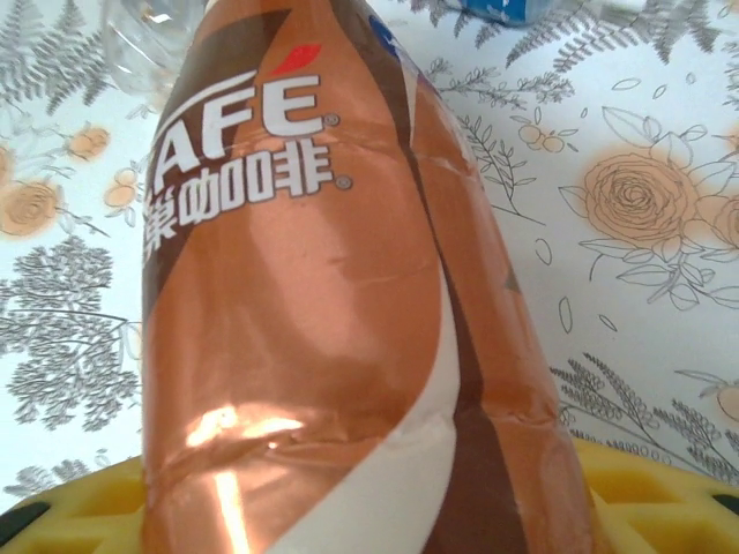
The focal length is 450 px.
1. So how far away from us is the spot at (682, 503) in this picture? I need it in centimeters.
6.0 cm
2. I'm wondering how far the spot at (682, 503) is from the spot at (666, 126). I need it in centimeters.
17.0 cm
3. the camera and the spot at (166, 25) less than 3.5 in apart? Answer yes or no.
No
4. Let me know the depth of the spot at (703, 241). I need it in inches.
6.3 in
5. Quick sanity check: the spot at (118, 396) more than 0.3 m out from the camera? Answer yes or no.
No
